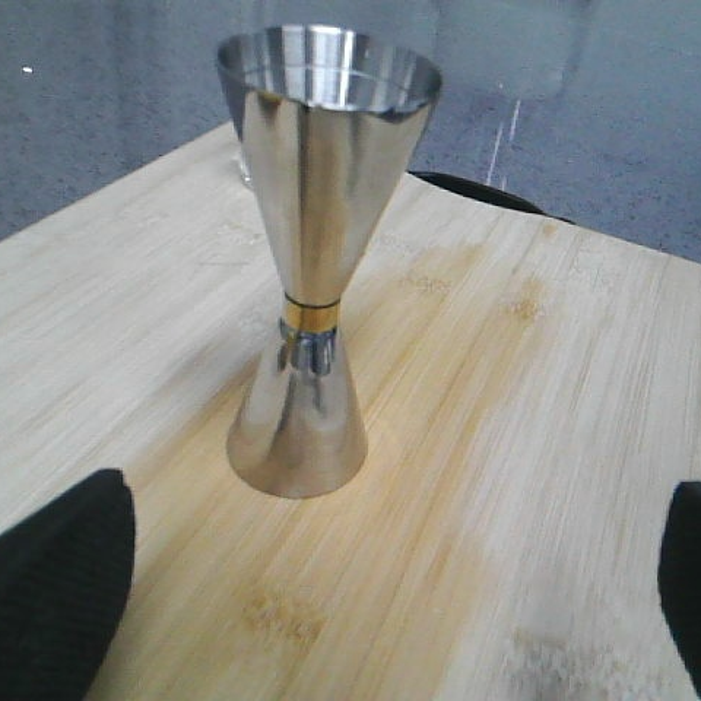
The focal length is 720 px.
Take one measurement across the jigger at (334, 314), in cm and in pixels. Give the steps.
Real span ≈ 12.1 cm
Edge pixels: (328, 27), (338, 486)
Apparent span = √((338 − 328)² + (486 − 27)²) = 459 px
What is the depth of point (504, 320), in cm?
28.9
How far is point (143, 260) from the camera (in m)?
0.282
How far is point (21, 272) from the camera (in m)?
0.264
